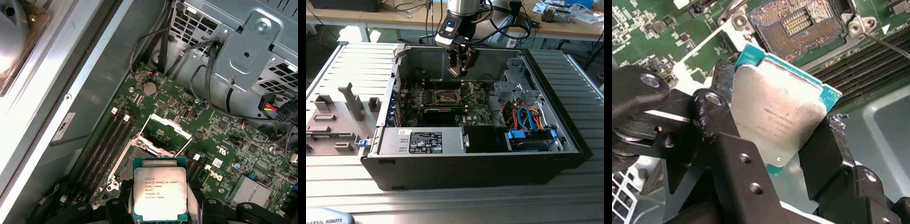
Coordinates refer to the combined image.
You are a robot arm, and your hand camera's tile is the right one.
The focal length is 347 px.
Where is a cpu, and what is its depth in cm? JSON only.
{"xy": [779, 114], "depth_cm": 14.9}
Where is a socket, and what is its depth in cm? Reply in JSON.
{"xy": [794, 24], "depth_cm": 25.5}
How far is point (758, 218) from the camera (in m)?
0.072
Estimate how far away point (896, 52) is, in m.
0.268
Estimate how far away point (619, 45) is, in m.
0.267
